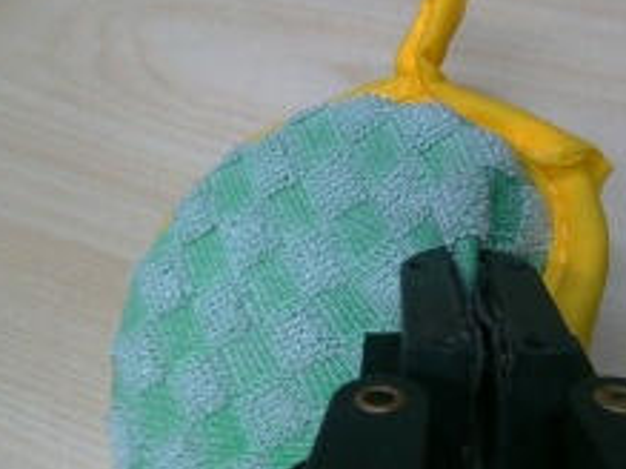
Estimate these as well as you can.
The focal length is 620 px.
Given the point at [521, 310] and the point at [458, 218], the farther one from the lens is the point at [458, 218].
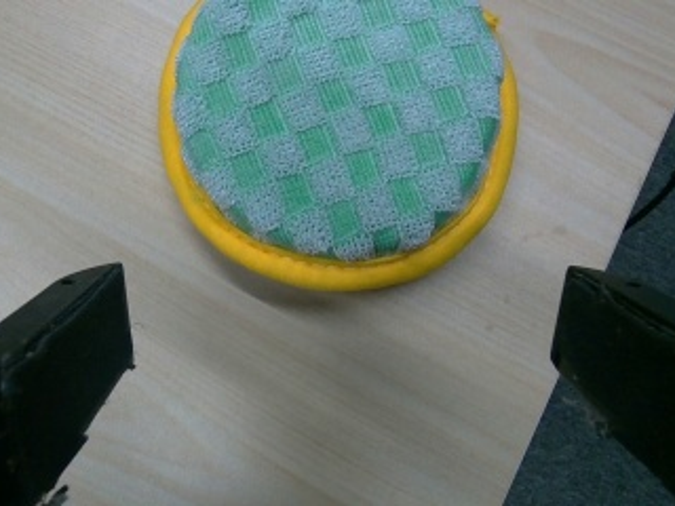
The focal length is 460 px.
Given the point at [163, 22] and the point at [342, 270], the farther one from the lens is the point at [163, 22].
